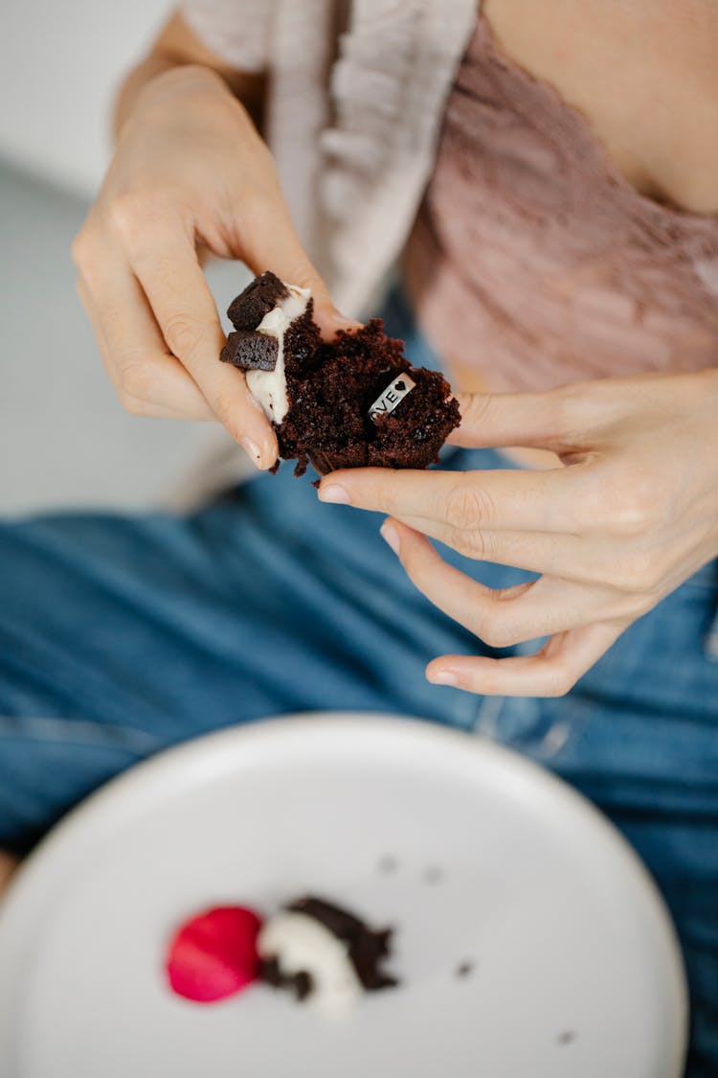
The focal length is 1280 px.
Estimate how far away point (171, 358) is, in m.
0.307
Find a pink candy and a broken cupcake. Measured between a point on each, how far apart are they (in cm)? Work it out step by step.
Pink candy: pixel (214, 954), depth ≈ 33.9 cm
Broken cupcake: pixel (335, 386), depth ≈ 30.0 cm
Difference in the image plane ≈ 14.9 cm
Depth difference = 33.9 − 30.0 = 3.9 cm
Distance = √(difference in the image plane² + depth difference²) = √(14.9² + 3.9²) = 15.4 cm
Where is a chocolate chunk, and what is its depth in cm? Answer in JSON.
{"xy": [354, 940], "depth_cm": 35.0}
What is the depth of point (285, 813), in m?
0.375
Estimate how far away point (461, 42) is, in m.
0.343
